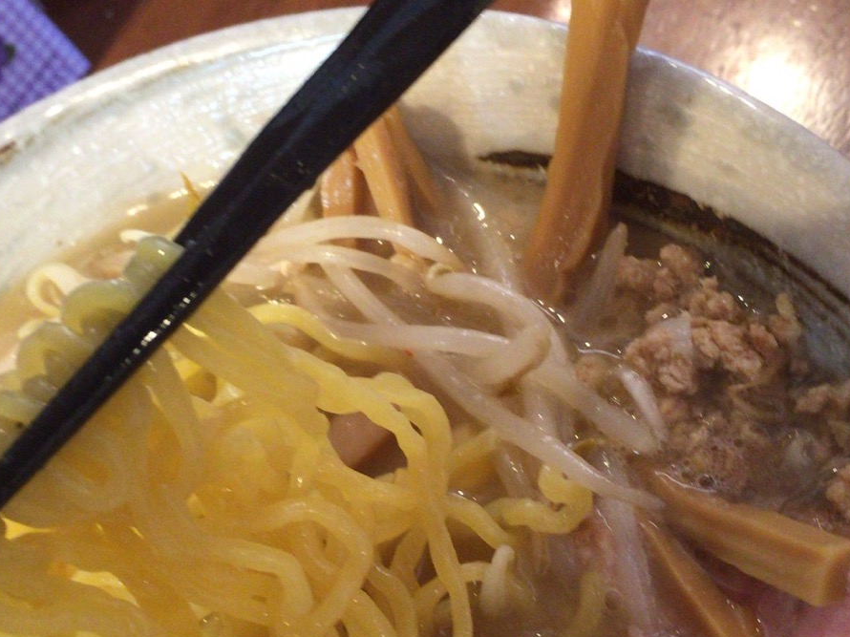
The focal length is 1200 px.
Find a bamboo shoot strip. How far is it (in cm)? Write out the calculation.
Position in the image: (760, 541)
Edge pixels: (653, 489), (846, 579)
Apparent span = sqrt((846 - 653)^2 + (579 - 489)^2) = 213 px
True span ≈ 2.9 cm
Depth = focal length * true span / apparent span = 1200 * 2.9 / 213 = 16.3 cm
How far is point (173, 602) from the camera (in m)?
0.148
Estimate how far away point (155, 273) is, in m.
0.126
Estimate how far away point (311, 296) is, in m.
0.188
